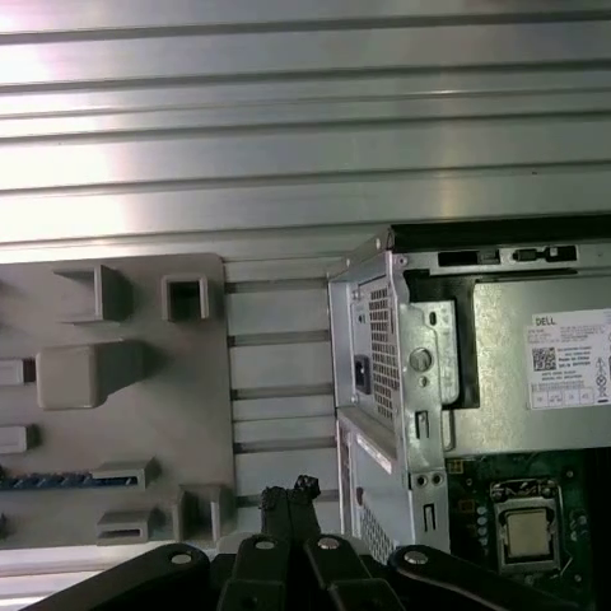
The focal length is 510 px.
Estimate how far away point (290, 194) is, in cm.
38.0
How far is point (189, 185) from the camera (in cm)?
37.8
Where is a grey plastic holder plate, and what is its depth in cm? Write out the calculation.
Location: (162, 410)
Edges: (66, 264), (82, 543)
Span in pixels = sqrt((82 - 66)^2 + (543 - 264)^2) = 279 px
Actual span ≈ 20.2 cm
Distance = focal length * actual span / span in pixels = 510 * 20.2 / 279 = 36.9 cm
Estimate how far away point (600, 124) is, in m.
0.386
